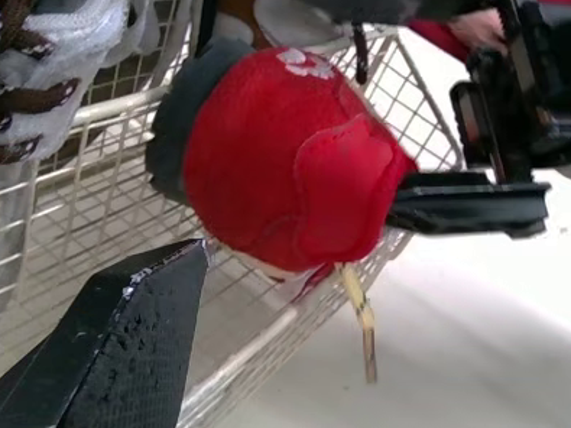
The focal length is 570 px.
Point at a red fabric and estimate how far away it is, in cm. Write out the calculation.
Location: (295, 172)
Endpoints: (200, 114), (388, 210)
Size in pixels = √((388 − 200)² + (210 − 114)²) = 211 px
Actual size ≈ 5.6 cm
Distance = focal length × actual size / size in pixels = 570 × 5.6 / 211 = 15.1 cm
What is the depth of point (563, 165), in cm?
20.8
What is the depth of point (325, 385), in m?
0.281
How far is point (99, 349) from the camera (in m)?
0.062
